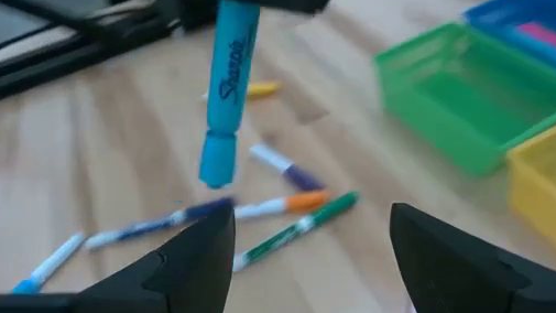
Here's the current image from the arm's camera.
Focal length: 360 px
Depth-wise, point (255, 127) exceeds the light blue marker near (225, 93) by 23.4 centimetres.
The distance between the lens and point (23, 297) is 3.6 centimetres.
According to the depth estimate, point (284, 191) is 33.1 centimetres from the camera.
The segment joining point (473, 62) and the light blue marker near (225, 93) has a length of 31.7 centimetres.
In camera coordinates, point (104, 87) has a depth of 48.0 centimetres.
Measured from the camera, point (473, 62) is 36.7 centimetres away.
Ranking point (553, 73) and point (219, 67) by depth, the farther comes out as point (553, 73).
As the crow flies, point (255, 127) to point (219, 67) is 23.8 centimetres.
